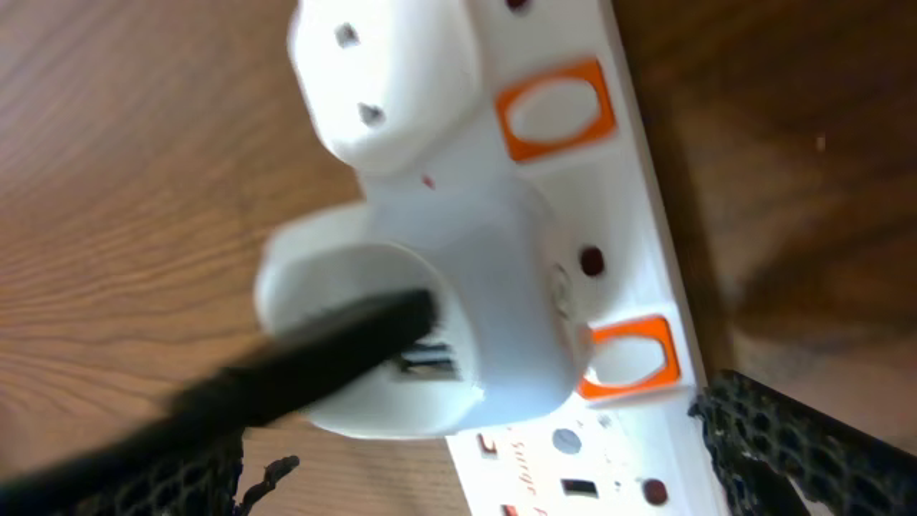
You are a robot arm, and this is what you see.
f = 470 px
what's the in-plane offset to the socket from the tool tip's line right 36 mm, up 44 mm
How much does the wrist need to advance for the fingertips to be even with the socket? 21 mm
The white adapter — how much sideways and how much up or down to line up? right 8 mm, up 31 mm
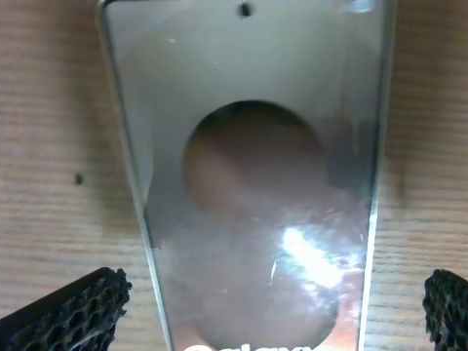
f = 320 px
what's the in-plane offset to the flat bronze-brown phone near [255, 166] from the tool tip's line left 6 mm, up 31 mm
How much does the wrist need to advance for the fingertips to be even with the flat bronze-brown phone near [255, 166]? 20 mm
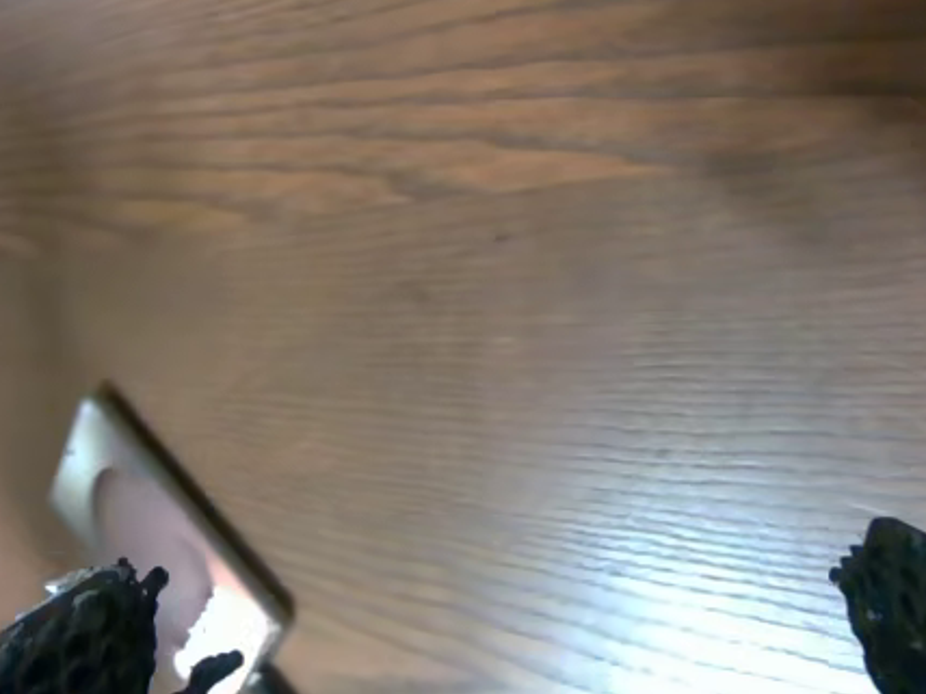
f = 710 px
How much does the wrist need to advance for the fingertips to be even with the phone near [148, 513]? 203 mm
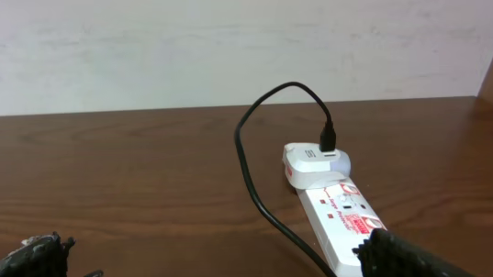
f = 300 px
How much does the wrist need to advance for the fingertips to be even with the socket near [335, 214]? 179 mm
